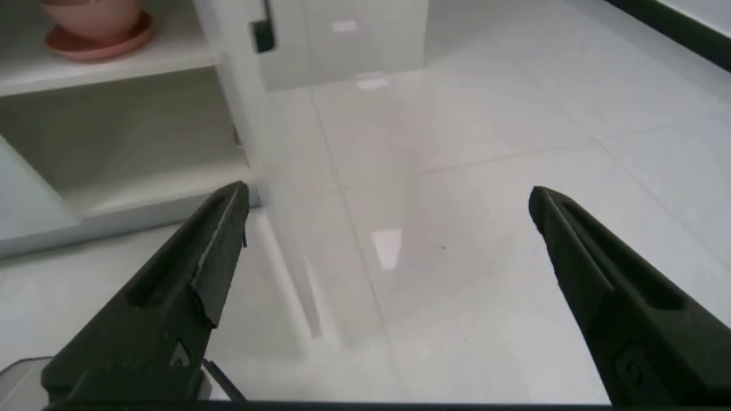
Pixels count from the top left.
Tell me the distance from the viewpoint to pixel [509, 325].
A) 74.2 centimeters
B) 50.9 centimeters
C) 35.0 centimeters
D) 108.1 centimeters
A
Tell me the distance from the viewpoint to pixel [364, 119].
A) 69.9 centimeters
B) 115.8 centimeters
B
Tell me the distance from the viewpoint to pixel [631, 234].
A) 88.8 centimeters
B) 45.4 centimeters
A
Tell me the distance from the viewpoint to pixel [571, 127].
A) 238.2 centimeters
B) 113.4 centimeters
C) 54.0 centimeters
B
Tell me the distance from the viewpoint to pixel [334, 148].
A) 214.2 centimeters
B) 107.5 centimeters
B
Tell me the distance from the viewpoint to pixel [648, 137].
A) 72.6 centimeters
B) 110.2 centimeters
B
